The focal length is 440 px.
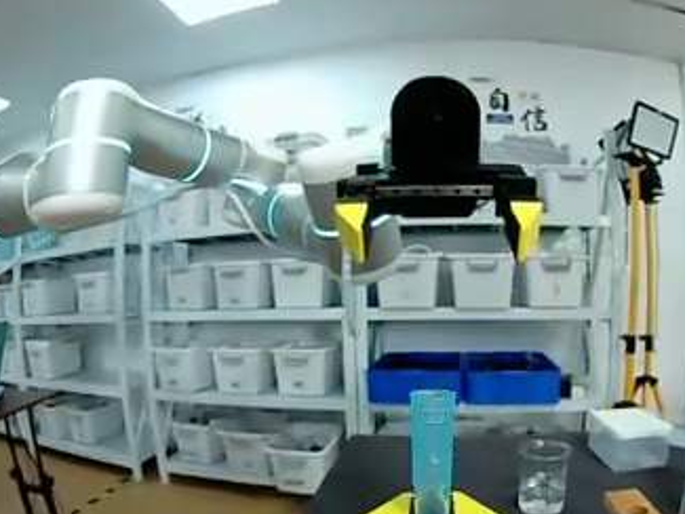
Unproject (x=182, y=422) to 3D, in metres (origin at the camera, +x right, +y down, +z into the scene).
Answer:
(-0.986, 0.918, 2.390)

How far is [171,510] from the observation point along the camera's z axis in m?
1.832

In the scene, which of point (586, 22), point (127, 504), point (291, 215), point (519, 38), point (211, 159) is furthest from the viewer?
point (519, 38)

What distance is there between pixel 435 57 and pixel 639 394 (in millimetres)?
2260

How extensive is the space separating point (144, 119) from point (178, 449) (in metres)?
2.379

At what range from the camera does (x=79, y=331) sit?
2.981 metres

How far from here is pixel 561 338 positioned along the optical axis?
7.327ft

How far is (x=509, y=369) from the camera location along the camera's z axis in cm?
203.2

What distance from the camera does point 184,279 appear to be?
2.264m

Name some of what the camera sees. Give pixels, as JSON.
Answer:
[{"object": "small teal test tube", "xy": [433, 475]}]

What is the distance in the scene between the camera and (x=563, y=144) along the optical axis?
231.2 cm

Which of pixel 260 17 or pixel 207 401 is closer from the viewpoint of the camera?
pixel 207 401

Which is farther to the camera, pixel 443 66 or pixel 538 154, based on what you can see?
pixel 443 66

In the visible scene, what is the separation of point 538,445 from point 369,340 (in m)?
1.731

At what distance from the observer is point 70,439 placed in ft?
8.135

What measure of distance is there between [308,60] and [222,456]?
8.064ft

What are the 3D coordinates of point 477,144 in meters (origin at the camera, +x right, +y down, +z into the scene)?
(0.098, -0.088, 0.320)

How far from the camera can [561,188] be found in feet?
5.953
